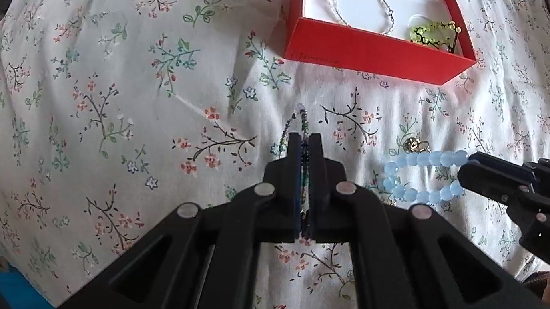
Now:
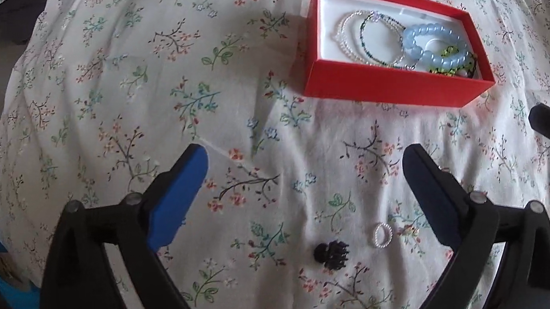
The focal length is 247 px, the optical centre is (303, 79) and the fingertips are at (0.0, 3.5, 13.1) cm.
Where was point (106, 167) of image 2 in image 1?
[78, 127]
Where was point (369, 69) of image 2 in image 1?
[353, 31]
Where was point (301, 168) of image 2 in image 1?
[279, 130]
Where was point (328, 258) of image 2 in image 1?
[305, 227]
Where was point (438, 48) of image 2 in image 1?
[421, 23]
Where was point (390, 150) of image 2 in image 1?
[369, 119]
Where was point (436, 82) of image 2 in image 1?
[418, 53]
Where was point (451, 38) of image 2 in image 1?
[434, 16]
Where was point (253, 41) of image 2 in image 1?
[237, 1]
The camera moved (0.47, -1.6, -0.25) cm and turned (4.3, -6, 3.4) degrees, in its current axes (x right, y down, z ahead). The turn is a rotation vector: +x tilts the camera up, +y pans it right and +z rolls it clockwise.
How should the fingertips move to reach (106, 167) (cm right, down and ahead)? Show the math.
Match in image 1: (78, 127)
Lens distortion: too large to triangulate
Estimated depth: about 15.2 cm
Right of the camera: about -17.0 cm
Down from the camera: about 7.6 cm
Offset = (right, down, depth) - fingertips = (-17.0, 7.6, 15.2) - (0.0, 3.5, 13.1) = (-17.0, 4.1, 2.1) cm
Would closing now pinch that exact spot? no
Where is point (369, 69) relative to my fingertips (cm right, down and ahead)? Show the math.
Match in image 1: (353, 31)
Lens distortion: small
Without the rotation = (353, 31) rotated by (-4.3, 6, -3.4) degrees = (377, 45)
Parallax in y = 45 - 69 = -24 px
Pixels from centre = 45 - 79 = -34 px
Depth = (focal length * move down - pixels from centre * move ahead) / parallax = (247 * (-1.6) - (-34) * (-0.25)) / (-24) = (-395.2 - 8.5) / (-24) = -403.7 / (-24) = 16.8 cm
Right of the camera = (x - centre x) * depth / focal length = (369 - 303) * 16.8 / 247 = 4.5 cm
Down from the camera = (y - centre y) * depth / focal length = (69 - 79) * 16.8 / 247 = -0.7 cm
Offset = (right, down, depth) - fingertips = (4.5, -0.7, 16.8) - (0.0, 3.5, 13.1) = (4.5, -4.2, 3.7) cm
Would closing now pinch that exact spot? no
